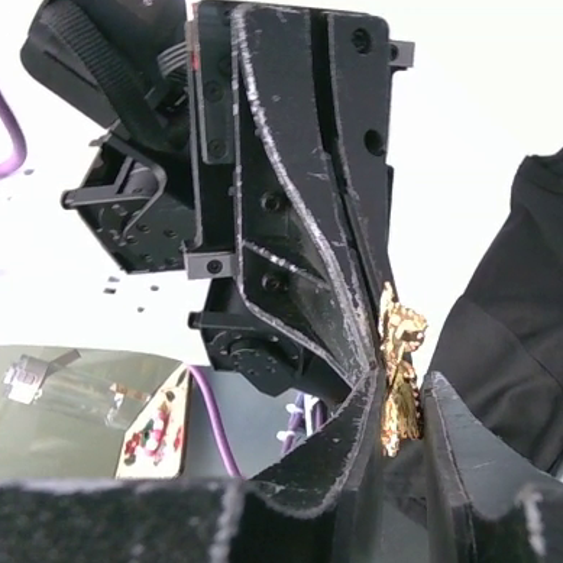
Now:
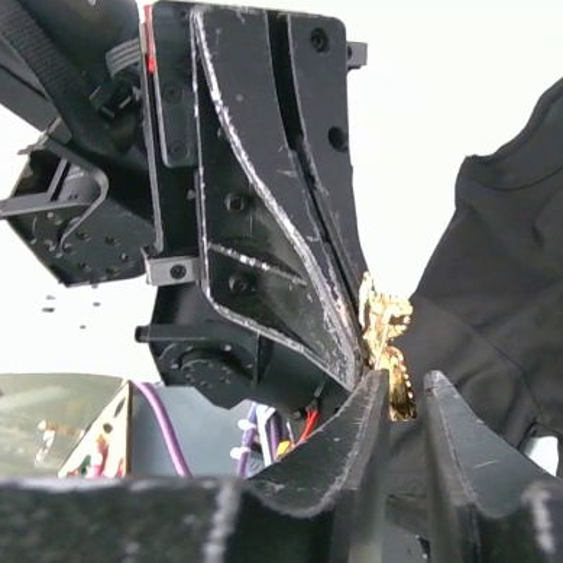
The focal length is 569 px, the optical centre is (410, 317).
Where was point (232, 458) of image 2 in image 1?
[278, 439]
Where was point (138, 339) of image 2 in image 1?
[191, 325]
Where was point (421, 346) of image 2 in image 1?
[465, 351]
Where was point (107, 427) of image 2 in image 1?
[170, 395]
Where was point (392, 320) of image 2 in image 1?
moved
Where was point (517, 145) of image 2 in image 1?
out of view
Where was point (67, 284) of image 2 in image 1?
[128, 271]
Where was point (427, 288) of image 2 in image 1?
[476, 291]
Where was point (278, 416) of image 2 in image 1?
[323, 404]
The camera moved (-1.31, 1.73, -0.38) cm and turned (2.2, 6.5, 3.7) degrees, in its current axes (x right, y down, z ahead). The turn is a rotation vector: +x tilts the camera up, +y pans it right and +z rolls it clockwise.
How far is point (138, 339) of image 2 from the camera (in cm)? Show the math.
In image 1: (191, 325)
Lens distortion: small
Without the rotation = (191, 325) rotated by (-2.2, -6.5, -3.7) degrees = (114, 365)
Shift in y = 365 - 339 = 26 px
Pixels from centre = 365 - 317 = 48 px
Depth = (focal length * move down - pixels from centre * move ahead) / shift = (569 * 1.73 - 48 * (-0.38)) / 26 = (984.37 - (-18.24)) / 26 = 1002.61 / 26 = 38.6 cm
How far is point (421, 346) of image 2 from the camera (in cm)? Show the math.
In image 1: (465, 351)
Lens distortion: small
Without the rotation = (465, 351) rotated by (-2.2, -6.5, -3.7) degrees = (403, 371)
Shift in y = 371 - 346 = 25 px
Pixels from centre = 371 - 317 = 54 px
Depth = (focal length * move down - pixels from centre * move ahead) / shift = (569 * 1.73 - 54 * (-0.38)) / 25 = (984.37 - (-20.52)) / 25 = 1004.89 / 25 = 40.2 cm
